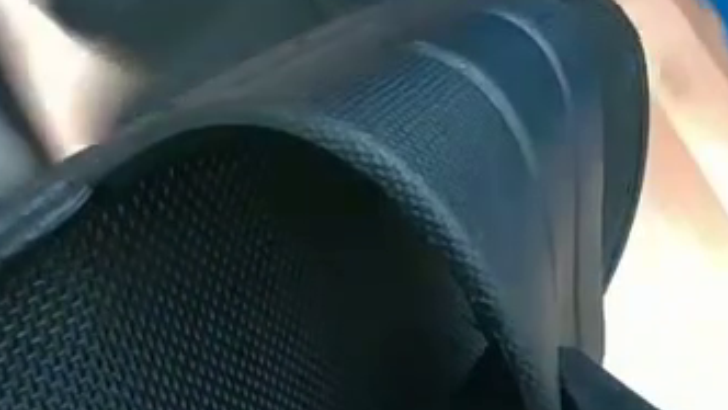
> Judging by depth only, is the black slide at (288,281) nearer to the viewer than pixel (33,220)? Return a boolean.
false
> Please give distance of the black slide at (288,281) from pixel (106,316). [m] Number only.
0.033
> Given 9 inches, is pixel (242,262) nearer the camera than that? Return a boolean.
true
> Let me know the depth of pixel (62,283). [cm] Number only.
11.4
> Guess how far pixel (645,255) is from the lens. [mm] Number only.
317
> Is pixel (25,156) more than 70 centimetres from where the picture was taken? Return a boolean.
false
